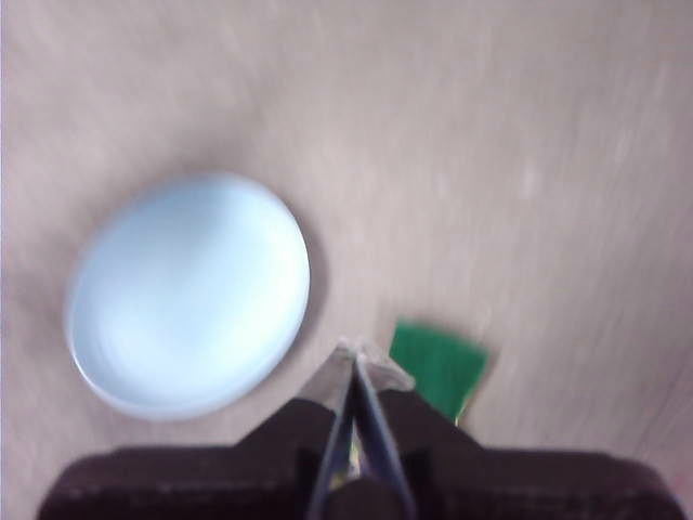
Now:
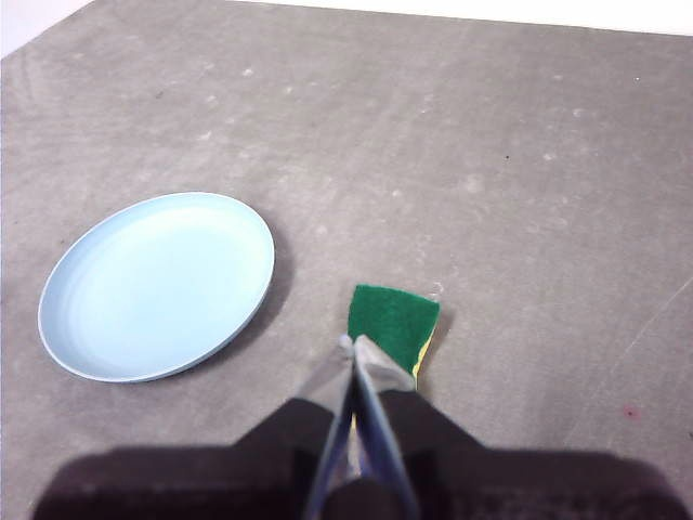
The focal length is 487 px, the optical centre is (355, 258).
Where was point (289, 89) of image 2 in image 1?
[323, 39]
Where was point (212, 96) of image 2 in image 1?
[236, 45]
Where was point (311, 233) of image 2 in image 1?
[348, 239]
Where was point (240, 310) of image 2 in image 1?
[274, 330]
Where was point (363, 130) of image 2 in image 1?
[407, 103]
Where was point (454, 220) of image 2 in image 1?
[506, 233]
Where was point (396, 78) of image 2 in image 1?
[449, 31]
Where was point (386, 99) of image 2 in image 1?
[435, 60]
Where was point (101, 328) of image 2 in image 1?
[132, 340]
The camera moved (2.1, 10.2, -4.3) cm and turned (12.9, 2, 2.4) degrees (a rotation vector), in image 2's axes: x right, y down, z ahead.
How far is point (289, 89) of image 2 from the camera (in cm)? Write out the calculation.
Match in image 1: (323, 39)
Lens distortion: small
Corrected for the turn = (323, 39) rotated by (-12.9, -2, -2.4) degrees = (302, 162)
Parallax in y = 162 - 89 = 73 px
Pixels from centre = 162 - 258 = -96 px
Depth = (focal length · move down - pixels from centre · move ahead) / parallax = (487 · 10.2 - (-96) · (-4.3)) / 73 = (4967.4 - 412.8) / 73 = 4554.6 / 73 = 62.4 cm
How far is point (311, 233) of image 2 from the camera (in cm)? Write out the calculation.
Match in image 1: (348, 239)
Lens distortion: small
Corrected for the turn = (348, 239) rotated by (-12.9, -2, -2.4) degrees = (332, 350)
Parallax in y = 350 - 233 = 117 px
Pixels from centre = 350 - 258 = 92 px
Depth = (focal length · move down - pixels from centre · move ahead) / parallax = (487 · 10.2 - 92 · (-4.3)) / 117 = (4967.4 - (-395.6)) / 117 = 5363 / 117 = 45.8 cm
